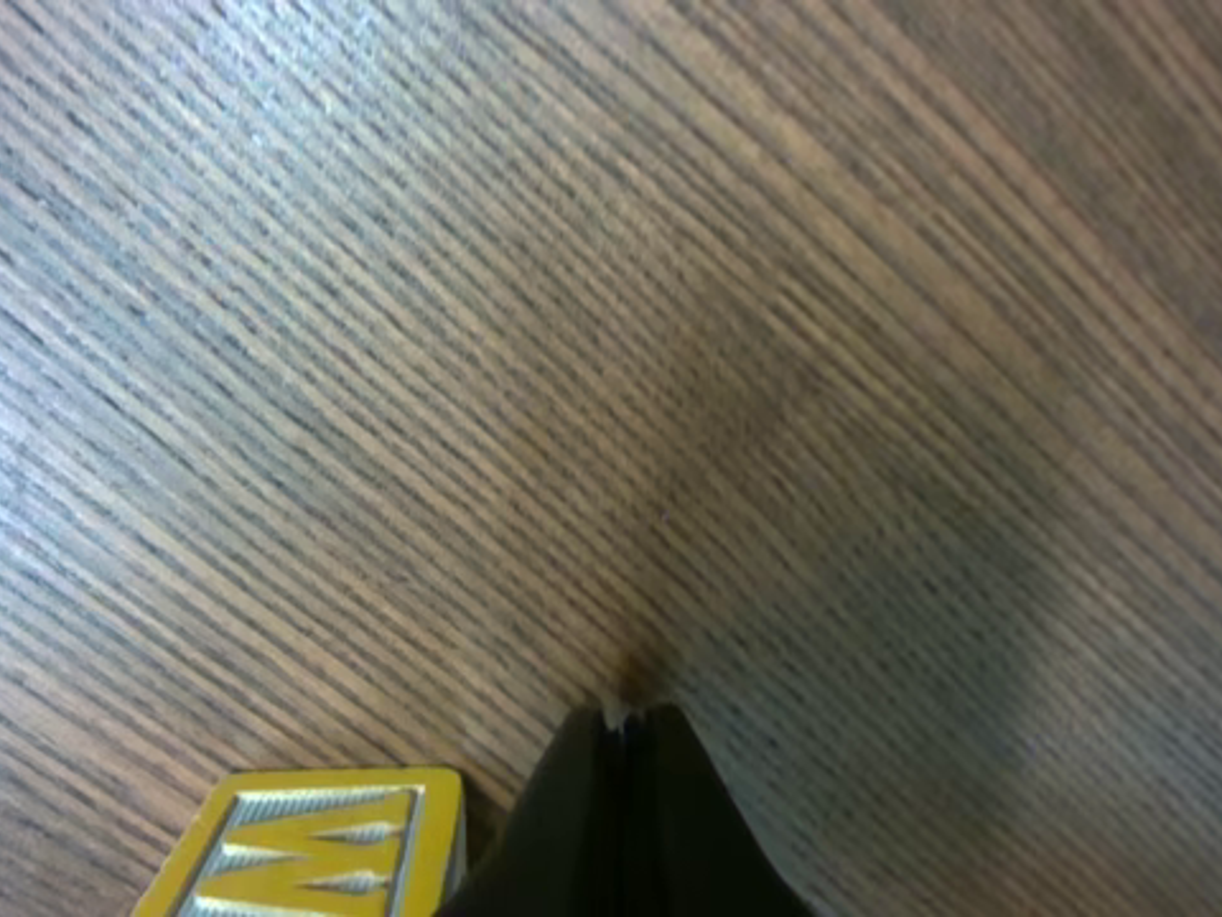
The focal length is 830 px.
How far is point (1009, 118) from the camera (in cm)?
9.1
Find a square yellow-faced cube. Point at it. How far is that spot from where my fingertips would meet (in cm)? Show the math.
Where the fingertips would meet: at (622, 752), depth ~ 9.5 cm
Square yellow-faced cube: at (309, 841), depth ~ 8.9 cm
Forward = object depth - fingertip depth = 8.9 - 9.5 = -0.6 cm
Right of the fingertips ~ -3.4 cm
Down from the fingertips ~ 0.8 cm
Total distance = sqrt(forward**2 + right**2 + down**2) = sqrt((-0.6)**2 + (-3.4)**2 + 0.8**2) = 3.5 cm
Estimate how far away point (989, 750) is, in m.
0.110
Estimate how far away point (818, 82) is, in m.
0.088
